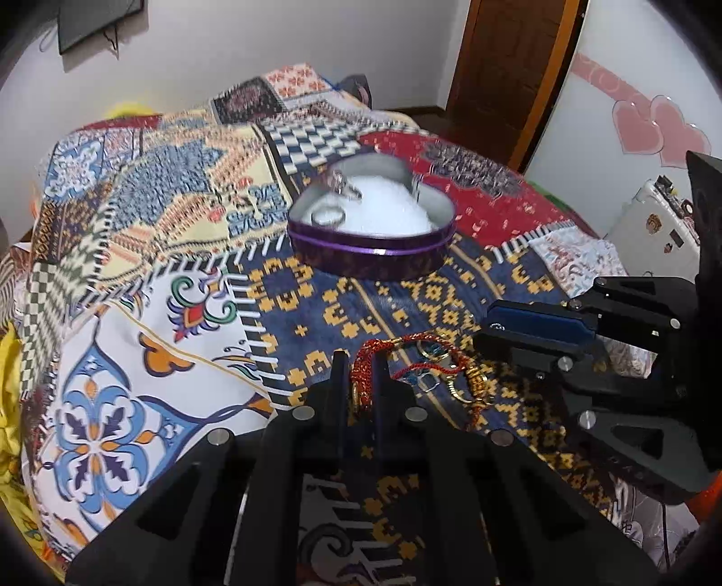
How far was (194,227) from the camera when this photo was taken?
17.3 centimetres

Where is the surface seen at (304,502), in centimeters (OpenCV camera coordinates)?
(-2.1, 7.7, 7.7)

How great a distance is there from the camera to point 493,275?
161 mm

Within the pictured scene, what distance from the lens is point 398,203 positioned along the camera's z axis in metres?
0.180

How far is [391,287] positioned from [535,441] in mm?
117

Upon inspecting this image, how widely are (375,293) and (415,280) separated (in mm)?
26

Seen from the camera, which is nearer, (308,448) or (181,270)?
(308,448)

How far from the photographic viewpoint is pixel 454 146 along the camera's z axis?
279 millimetres

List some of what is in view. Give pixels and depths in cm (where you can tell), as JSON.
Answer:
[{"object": "wooden door", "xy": [509, 68]}, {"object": "red thread bracelet", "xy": [365, 368]}, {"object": "purple heart-shaped tin", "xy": [374, 259], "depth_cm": 14.9}]

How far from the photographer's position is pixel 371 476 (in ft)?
0.326

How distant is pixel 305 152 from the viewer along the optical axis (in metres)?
0.248

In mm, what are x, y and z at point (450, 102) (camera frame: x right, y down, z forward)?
(667, -1420, 1665)

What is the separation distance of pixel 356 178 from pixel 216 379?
16.2 centimetres

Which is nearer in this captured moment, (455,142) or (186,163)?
(186,163)

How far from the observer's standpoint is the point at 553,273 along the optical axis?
0.163 m

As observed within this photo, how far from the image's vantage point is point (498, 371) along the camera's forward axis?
0.130 meters

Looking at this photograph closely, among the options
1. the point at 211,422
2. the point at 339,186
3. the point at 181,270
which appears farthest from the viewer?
the point at 339,186

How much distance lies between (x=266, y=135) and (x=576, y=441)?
1.099 ft
